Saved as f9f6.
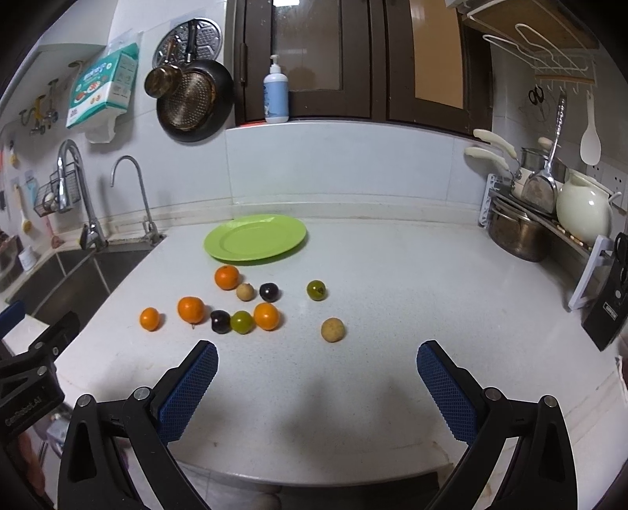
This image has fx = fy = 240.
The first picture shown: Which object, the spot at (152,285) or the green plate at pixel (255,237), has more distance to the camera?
green plate at pixel (255,237)
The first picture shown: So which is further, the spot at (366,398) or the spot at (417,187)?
spot at (417,187)
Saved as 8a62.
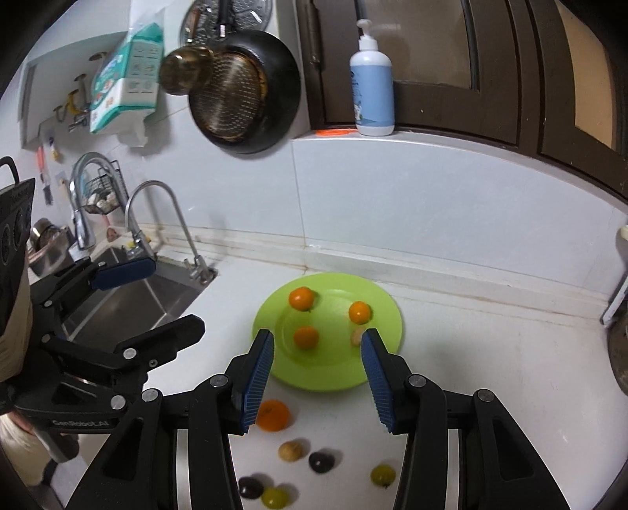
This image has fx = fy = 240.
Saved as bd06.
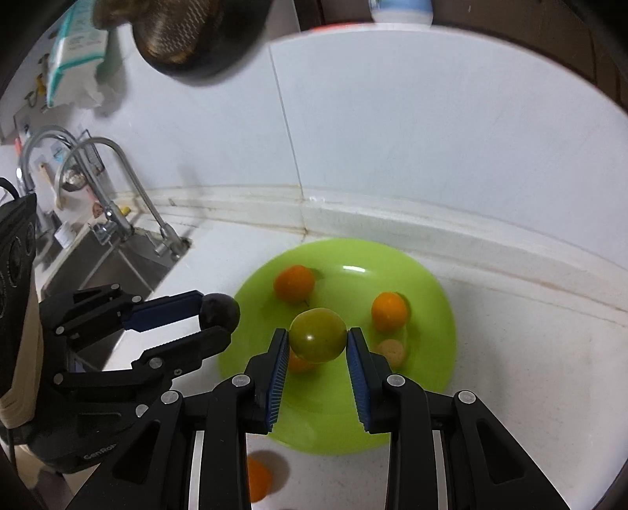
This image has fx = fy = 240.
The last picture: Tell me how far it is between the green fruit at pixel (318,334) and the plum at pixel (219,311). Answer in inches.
2.6
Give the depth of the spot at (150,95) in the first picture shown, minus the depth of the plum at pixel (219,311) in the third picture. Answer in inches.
8.3
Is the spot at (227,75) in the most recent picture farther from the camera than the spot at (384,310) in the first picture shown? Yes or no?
No
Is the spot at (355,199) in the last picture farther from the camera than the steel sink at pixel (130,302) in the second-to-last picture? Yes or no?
No
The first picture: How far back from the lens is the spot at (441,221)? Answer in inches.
23.7
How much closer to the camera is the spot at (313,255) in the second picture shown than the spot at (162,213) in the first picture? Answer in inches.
5.6
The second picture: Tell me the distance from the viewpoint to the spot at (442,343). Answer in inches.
12.2
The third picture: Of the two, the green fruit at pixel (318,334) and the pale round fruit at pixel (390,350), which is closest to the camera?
green fruit
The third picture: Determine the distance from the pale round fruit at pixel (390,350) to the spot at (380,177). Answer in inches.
6.7
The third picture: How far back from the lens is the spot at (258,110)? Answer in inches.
8.7
